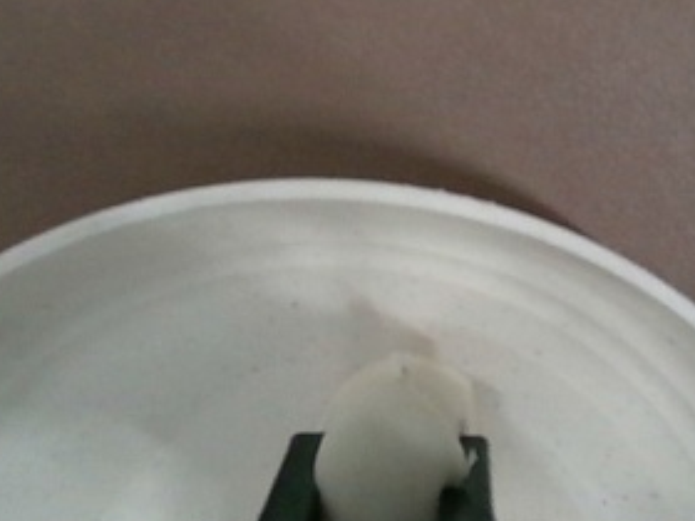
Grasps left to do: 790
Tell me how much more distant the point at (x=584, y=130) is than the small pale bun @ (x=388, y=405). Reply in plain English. 2.1 centimeters, approximately.
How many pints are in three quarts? Six pints
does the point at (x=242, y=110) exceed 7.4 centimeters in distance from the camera yes
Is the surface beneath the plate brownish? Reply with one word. Yes
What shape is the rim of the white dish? Curved, like a circle
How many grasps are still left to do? There are 790 grasps left to do.
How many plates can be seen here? There is one plate.
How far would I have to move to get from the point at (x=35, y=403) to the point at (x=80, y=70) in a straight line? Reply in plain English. It's about 5.6 centimeters.
